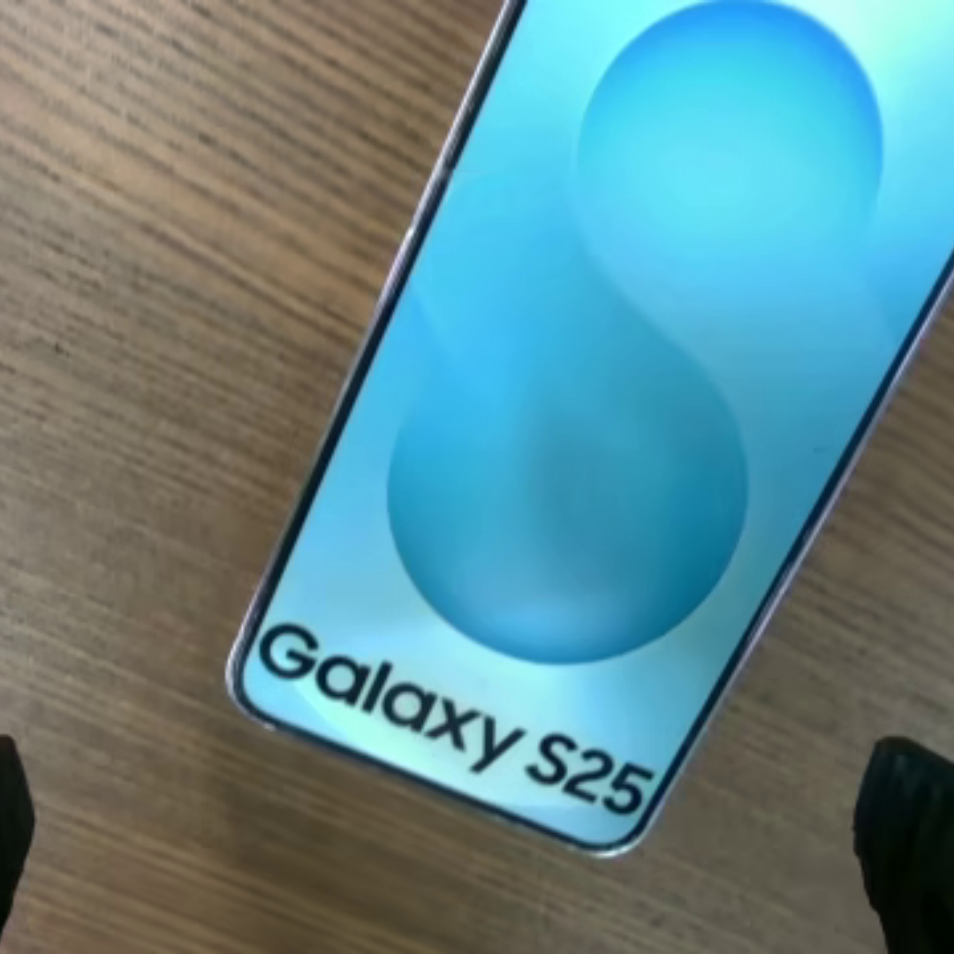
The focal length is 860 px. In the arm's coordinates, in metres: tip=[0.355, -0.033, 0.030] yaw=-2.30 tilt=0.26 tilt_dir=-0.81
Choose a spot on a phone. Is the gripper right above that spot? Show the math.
Phone: at (722, 170)
Going straight down, the gripper lands at: (443, 661)
Offset right in the image ≈ 0.036 m
Offset up in the image ≈ 0.070 m
Image right, in the arm's axes = (cos(yaw), sin(yaw)) = (cos(-2.30), sin(-2.30)) = (-0.666, -0.746)
Image up, in the arm's axes = (-sin(yaw), cos(yaw)) = (0.746, -0.666)
Move = offset right × image right + offset up × image up = 0.036 × (-0.666, -0.746) + 0.070 × (0.746, -0.666) = (0.028, -0.073) m
Goal = tip + move = (0.355, -0.033) + (0.028, -0.073) = (0.383, -0.106) m
Distance to move = √(0.028² + (-0.073)²) = 0.078 m
Lined up (within 0.02 m)? 0.078 ≥ 0.02, so no
